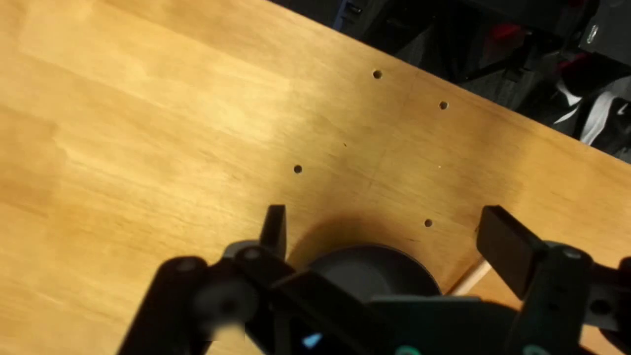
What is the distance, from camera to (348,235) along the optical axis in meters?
0.404

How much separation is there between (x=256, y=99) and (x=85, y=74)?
0.563 ft

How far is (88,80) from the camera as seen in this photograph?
36.6cm

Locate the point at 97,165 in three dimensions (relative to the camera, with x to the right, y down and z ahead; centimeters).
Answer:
(-22.7, -1.4, 37.5)

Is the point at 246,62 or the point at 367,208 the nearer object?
the point at 246,62

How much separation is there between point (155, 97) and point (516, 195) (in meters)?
0.411

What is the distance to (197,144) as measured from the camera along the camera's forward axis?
1.251 feet

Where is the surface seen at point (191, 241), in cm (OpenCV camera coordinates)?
(-13.6, 6.8, 39.1)

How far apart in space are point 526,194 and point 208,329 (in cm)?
41.1

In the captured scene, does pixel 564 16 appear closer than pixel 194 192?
No

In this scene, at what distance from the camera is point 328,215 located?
0.400m

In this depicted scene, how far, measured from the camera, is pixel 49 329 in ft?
1.273

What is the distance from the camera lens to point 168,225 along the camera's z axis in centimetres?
38.7

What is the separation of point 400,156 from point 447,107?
7.5 centimetres

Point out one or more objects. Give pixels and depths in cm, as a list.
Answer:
- bowl (372,273): 40.2 cm

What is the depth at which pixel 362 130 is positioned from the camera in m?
0.394

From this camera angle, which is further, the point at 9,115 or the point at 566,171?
the point at 566,171

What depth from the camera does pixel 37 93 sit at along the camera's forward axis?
0.364 m
